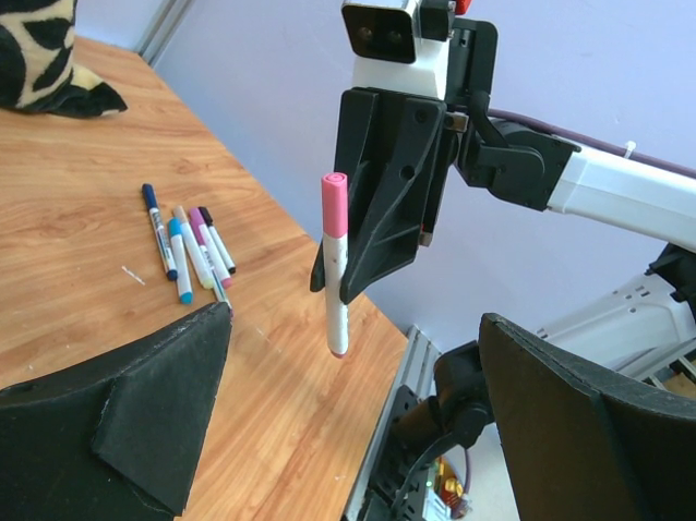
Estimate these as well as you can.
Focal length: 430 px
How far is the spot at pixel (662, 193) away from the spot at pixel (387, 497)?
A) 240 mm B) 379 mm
B)

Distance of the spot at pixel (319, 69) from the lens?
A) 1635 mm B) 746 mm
B)

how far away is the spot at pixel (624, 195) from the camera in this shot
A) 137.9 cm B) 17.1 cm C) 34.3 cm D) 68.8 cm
C)

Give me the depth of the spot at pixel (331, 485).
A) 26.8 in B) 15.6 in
B)

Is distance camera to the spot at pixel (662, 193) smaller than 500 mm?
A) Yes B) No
A)

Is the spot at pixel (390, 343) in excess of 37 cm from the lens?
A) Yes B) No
A)

